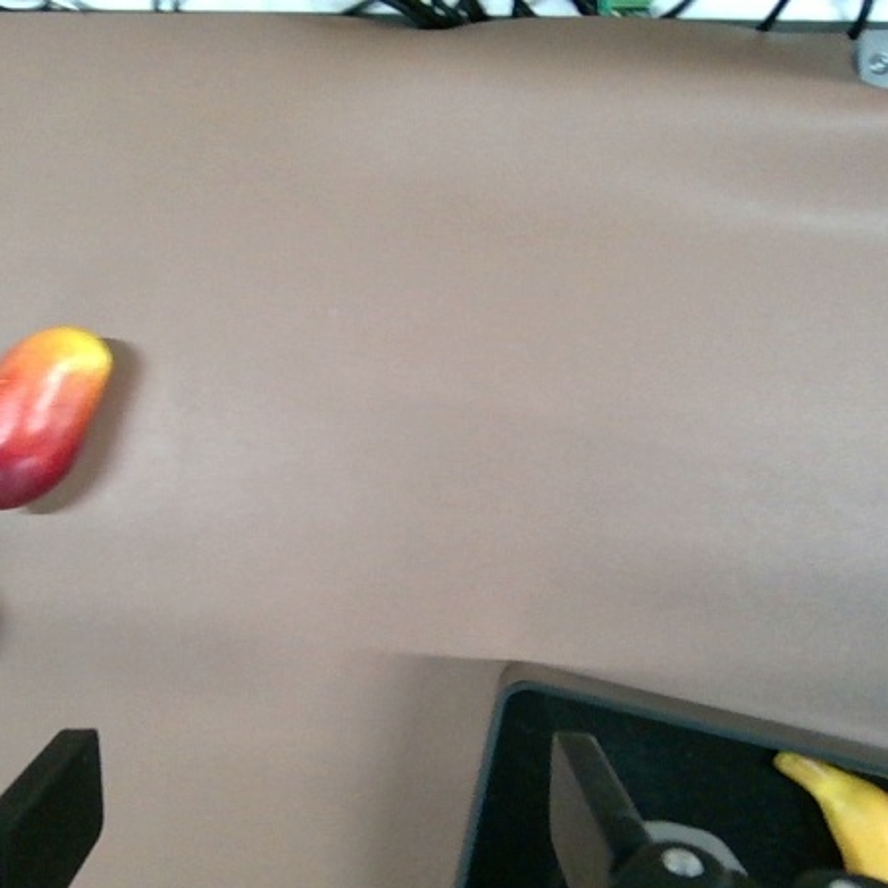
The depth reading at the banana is 15 inches.
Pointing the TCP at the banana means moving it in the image down.
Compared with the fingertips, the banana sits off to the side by 10 inches to the right.
